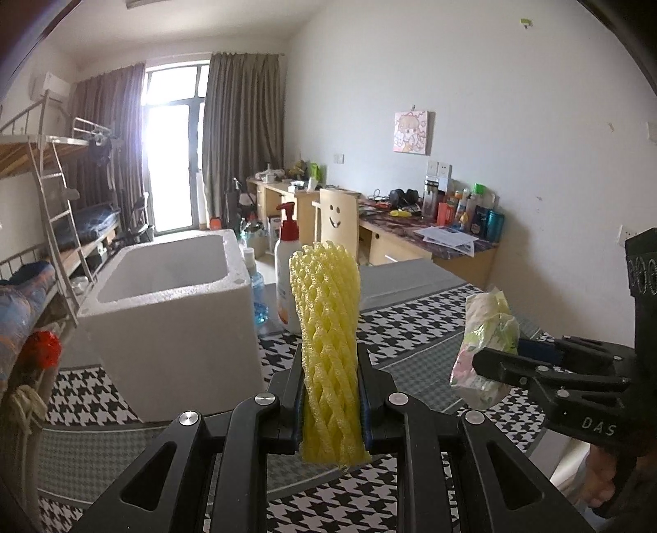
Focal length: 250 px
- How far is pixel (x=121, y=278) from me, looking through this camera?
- 8.8in
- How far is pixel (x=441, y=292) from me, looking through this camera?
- 21.5in
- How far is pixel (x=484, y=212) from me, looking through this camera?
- 40.8in
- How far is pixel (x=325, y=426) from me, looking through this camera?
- 3.0in
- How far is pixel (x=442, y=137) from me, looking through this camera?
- 46.6in
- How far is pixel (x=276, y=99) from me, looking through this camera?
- 114.9in
